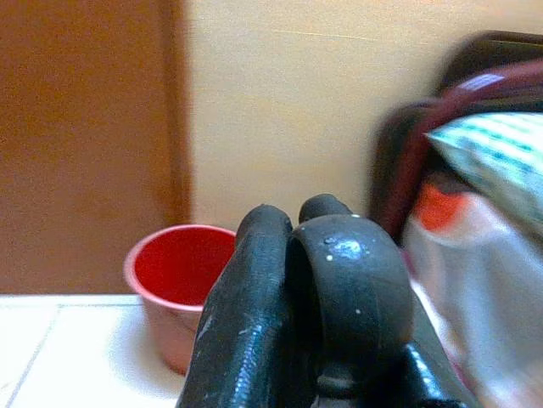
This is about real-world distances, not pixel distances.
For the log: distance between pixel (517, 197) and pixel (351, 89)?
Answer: My estimate is 36.6cm.
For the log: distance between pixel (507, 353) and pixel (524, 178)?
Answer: My estimate is 23.5cm.
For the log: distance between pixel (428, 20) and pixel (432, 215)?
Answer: My estimate is 36.3cm.
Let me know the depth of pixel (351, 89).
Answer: It's about 71.1cm away.
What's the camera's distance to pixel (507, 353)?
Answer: I'd estimate 45.9cm.
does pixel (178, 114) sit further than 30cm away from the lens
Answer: Yes.
